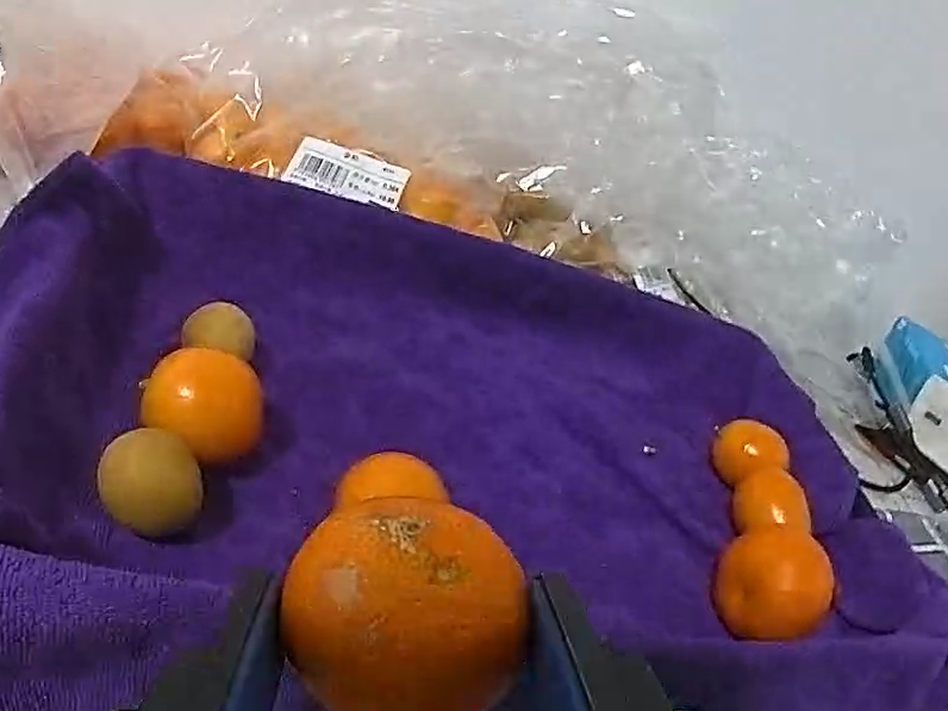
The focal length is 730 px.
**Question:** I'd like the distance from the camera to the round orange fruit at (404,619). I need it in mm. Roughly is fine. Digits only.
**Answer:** 102

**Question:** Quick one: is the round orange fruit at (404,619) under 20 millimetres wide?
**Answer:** No.

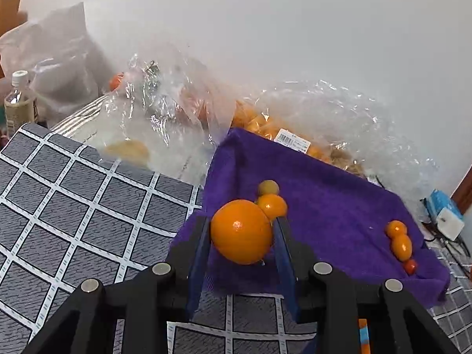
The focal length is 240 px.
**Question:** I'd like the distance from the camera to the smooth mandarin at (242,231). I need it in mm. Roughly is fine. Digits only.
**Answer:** 105

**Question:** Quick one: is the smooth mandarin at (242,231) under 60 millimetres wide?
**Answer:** Yes.

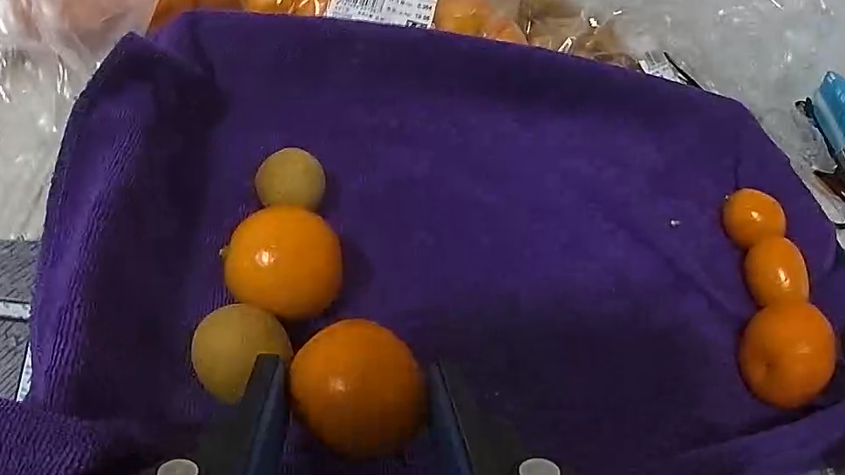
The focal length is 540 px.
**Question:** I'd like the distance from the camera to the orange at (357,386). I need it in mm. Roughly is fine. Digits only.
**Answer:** 104

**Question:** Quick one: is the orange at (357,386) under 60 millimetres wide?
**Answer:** Yes.

